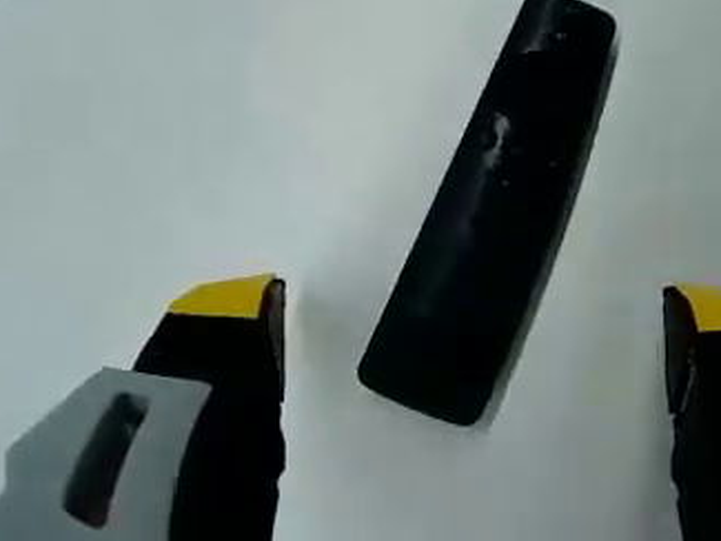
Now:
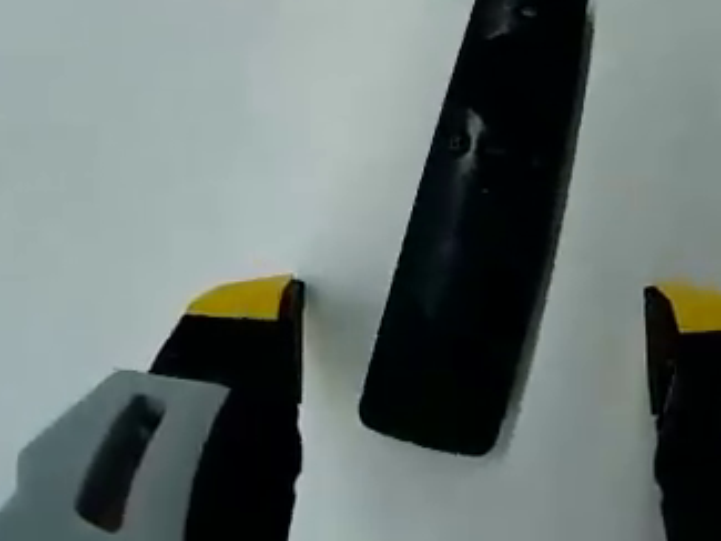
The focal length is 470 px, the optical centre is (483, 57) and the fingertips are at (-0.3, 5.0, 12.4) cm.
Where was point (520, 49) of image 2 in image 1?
[549, 66]
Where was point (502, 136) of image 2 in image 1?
[523, 138]
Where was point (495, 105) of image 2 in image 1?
[522, 111]
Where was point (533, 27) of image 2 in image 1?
[562, 48]
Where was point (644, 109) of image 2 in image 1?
[656, 132]
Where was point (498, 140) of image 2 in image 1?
[519, 141]
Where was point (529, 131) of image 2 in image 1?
[549, 136]
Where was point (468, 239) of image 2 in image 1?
[482, 226]
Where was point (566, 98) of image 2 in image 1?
[586, 112]
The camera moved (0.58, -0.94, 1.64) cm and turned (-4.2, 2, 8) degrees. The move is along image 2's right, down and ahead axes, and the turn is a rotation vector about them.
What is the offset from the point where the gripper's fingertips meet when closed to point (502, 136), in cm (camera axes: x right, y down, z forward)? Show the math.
Same point in image 1: (523, 138)
Lens distortion: small
With the camera's turn undone = (523, 138) rotated by (4.2, -2, -8) degrees = (515, 98)
Shift in y = 98 - 136 = -38 px
Pixels from centre = 98 - 57 = 41 px
Depth = (focal length · move down - pixels from centre · move ahead) / shift = (470 · (-0.94) - 41 · 1.64) / (-38) = (-441.8 - 67.24) / (-38) = -509.04 / (-38) = 13.4 cm
Right of the camera = (x - centre x) · depth / focal length = (502 - 483) · 13.4 / 470 = 0.5 cm
Down from the camera = (y - centre y) · depth / focal length = (136 - 57) · 13.4 / 470 = 2.3 cm
From the fingertips = (right, down, depth) - fingertips = (0.5, 2.3, 13.4) - (-0.3, 5.0, 12.4) = (0.8, -2.7, 1.0) cm
Would the fingertips close on that exact spot? no
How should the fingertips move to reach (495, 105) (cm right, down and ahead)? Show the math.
Same point in image 1: (522, 111)
Lens distortion: small
With the camera's turn undone = (522, 111) rotated by (4.2, -2, -8) degrees = (510, 72)
Shift in y = 72 - 105 = -33 px
Pixels from centre = 72 - 57 = 15 px
Depth = (focal length · move down - pixels from centre · move ahead) / shift = (470 · (-0.94) - 15 · 1.64) / (-33) = (-441.8 - 24.6) / (-33) = -466.4 / (-33) = 14.1 cm
Right of the camera = (x - centre x) · depth / focal length = (495 - 483) · 14.1 / 470 = 0.4 cm
Down from the camera = (y - centre y) · depth / focal length = (105 - 57) · 14.1 / 470 = 1.4 cm
From the fingertips = (right, down, depth) - fingertips = (0.4, 1.4, 14.1) - (-0.3, 5.0, 12.4) = (0.7, -3.6, 1.7) cm
Would the fingertips close on that exact spot? no
